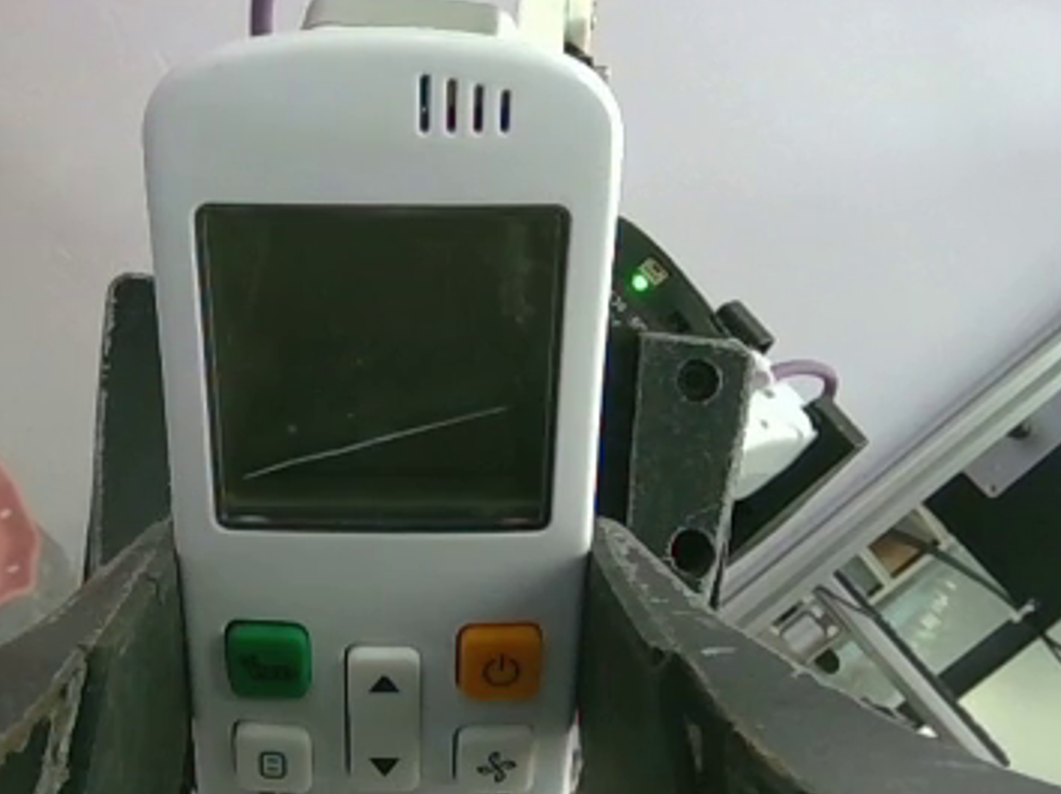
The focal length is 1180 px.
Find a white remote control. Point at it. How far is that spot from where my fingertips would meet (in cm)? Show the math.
Where the fingertips would meet: at (383, 546), depth ≈ 14.9 cm
White remote control: at (379, 202), depth ≈ 11.5 cm
Forward = object depth − fingertip depth = 11.5 − 14.9 = -3.4 cm
Right of the fingertips ≈ 0.0 cm
Down from the fingertips ≈ -3.8 cm
Distance = √(forward² + right² + down²) = √((-3.4)² + 0.0² + (-3.8)²) = 5.1 cm
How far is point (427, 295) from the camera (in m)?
0.12
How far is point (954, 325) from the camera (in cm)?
85.0
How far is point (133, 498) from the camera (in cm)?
20.7
